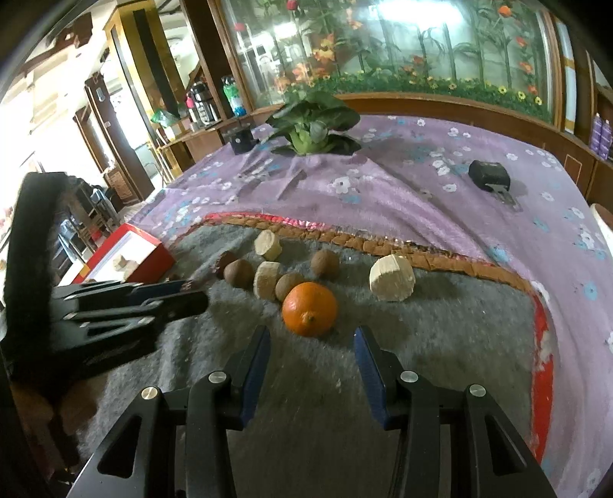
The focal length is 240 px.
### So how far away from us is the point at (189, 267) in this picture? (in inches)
9.2in.

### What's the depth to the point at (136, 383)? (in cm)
It's roughly 14.8cm from the lens.

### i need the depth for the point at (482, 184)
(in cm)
It's about 21.5cm away.

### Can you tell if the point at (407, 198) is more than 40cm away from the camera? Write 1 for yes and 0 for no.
0

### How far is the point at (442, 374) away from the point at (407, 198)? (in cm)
My estimate is 16.8cm.

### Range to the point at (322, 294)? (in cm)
It's roughly 13.9cm from the lens.

